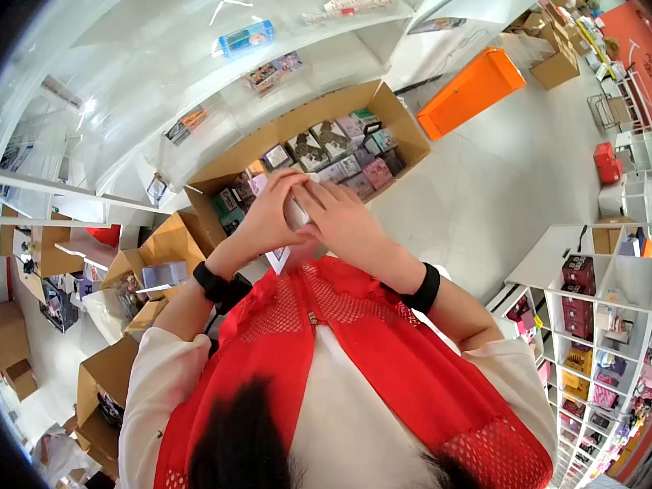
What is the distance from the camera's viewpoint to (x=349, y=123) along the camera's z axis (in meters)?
0.973

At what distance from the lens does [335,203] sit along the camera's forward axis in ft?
1.048

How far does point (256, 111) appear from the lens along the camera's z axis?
0.825 meters

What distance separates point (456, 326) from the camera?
31.4 cm

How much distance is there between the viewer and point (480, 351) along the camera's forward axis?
241mm

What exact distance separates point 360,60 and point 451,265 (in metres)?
1.253

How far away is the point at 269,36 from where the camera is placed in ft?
1.503

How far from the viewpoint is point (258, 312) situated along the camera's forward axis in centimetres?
36.7

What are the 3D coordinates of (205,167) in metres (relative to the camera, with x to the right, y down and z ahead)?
(-0.416, -0.260, 0.761)

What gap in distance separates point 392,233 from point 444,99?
0.838 meters

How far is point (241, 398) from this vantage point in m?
0.174

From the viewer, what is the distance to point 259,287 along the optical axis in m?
0.416

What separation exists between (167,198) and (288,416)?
901mm

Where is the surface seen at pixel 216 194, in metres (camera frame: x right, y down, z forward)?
(-0.435, -0.195, 0.913)

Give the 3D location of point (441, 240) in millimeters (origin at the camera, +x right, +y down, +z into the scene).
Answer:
(702, -26, 1422)

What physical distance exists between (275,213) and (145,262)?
0.979 m
